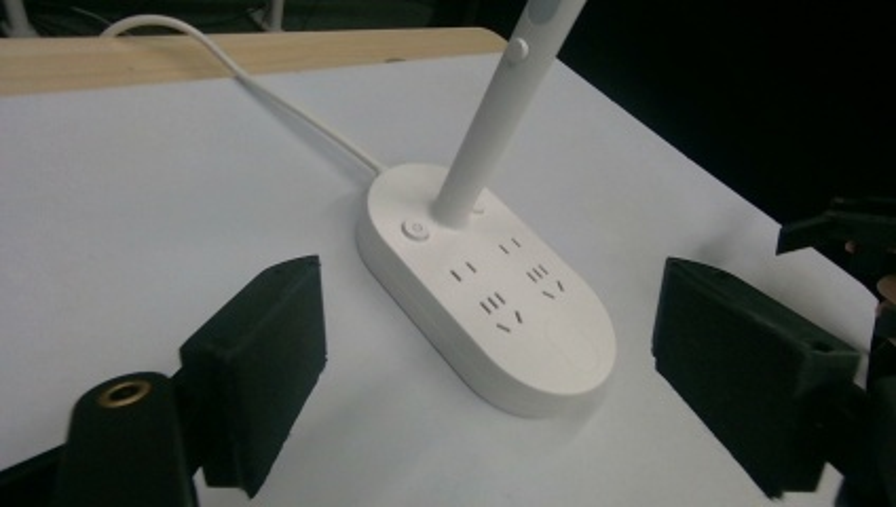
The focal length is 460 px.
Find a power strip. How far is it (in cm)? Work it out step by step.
Position in the image: (512, 317)
Endpoints: (375, 182), (589, 395)
Apparent size = sqrt((589 - 375)^2 + (395 - 182)^2) = 302 px
True size: about 17.0 cm
Distance = focal length * true size / apparent size = 460 * 17.0 / 302 = 25.9 cm
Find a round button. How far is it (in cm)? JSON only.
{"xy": [415, 229], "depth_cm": 26.2}
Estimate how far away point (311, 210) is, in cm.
28.7
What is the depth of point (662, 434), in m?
0.27
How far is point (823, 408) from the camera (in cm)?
6.7
